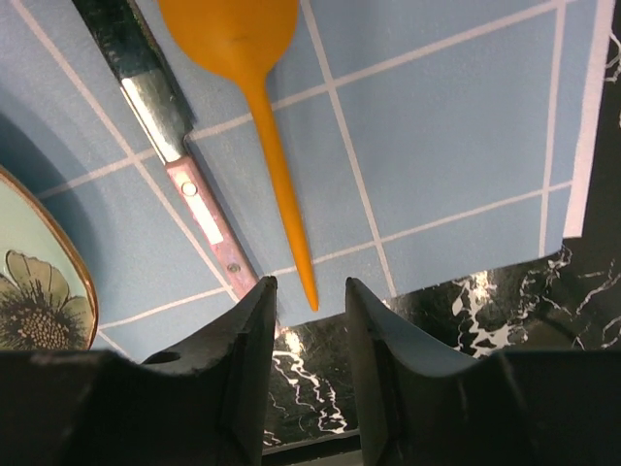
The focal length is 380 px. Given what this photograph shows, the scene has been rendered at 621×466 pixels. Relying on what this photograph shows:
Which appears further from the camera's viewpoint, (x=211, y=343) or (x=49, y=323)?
(x=49, y=323)

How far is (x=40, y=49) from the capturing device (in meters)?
0.123

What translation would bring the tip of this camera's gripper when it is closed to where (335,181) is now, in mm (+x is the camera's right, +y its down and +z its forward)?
(11, -44, 17)

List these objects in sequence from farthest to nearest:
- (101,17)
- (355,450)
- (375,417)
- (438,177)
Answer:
(355,450), (438,177), (101,17), (375,417)

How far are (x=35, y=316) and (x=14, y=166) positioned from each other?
8.2 cm

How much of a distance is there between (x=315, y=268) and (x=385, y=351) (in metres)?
0.120

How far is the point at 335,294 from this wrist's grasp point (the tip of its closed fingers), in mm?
68

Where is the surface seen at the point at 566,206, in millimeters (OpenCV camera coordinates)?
(126, -15, 188)

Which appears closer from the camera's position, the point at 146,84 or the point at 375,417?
the point at 375,417

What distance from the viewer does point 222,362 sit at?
0.072 meters

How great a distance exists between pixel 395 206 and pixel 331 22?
0.084 m

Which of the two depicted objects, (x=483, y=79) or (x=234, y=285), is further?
(x=234, y=285)

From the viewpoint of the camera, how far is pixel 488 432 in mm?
38

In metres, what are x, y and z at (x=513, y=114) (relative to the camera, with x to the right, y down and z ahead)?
(0.081, -0.050, 0.154)

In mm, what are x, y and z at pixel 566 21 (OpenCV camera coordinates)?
(89, -76, 133)

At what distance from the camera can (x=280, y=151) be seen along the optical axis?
0.148m

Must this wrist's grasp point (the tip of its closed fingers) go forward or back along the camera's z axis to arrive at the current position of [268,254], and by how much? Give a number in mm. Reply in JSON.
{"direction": "forward", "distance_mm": 40}

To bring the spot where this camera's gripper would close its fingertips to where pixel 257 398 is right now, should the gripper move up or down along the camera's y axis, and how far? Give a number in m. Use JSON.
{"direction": "down", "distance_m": 0.025}

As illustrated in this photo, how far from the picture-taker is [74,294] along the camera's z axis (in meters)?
0.170

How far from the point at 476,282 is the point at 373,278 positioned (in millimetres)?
64

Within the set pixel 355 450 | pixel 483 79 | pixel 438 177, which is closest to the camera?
pixel 483 79

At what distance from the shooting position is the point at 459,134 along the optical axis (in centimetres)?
15.7

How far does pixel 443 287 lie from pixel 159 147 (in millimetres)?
168

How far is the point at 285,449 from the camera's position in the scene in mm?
351

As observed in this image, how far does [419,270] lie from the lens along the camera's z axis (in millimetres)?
208

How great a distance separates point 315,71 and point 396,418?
4.57 inches

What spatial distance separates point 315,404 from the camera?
297 mm
